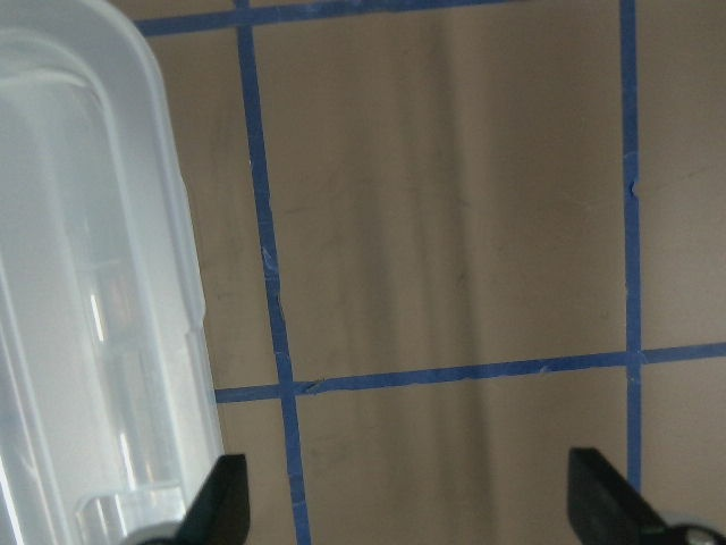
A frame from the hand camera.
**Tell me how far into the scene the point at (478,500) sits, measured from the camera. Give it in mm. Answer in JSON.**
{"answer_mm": 376}

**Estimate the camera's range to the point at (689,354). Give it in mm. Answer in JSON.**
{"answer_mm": 361}

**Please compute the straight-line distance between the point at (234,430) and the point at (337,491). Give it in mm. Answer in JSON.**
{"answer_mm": 84}

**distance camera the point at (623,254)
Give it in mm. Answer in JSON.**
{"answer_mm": 348}

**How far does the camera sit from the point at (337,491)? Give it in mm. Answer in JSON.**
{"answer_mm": 373}

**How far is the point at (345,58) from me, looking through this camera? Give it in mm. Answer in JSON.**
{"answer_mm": 325}

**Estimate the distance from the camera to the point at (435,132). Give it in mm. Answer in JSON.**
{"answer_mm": 333}

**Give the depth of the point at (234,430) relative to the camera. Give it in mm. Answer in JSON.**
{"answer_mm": 364}

